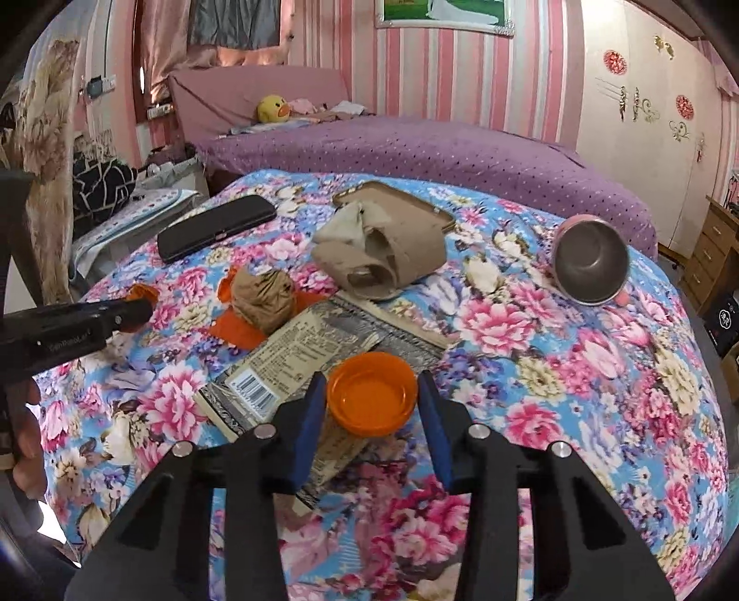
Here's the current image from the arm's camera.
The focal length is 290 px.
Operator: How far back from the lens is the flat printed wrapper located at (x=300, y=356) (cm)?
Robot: 16.4 centimeters
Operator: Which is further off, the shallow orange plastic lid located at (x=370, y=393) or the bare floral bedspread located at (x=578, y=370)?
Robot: the bare floral bedspread
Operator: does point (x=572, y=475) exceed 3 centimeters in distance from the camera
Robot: yes
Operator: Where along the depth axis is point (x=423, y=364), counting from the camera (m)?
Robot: 0.153 meters
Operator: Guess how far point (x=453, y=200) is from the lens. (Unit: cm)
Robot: 33.1 centimeters
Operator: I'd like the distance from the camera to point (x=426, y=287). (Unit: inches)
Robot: 8.9 inches
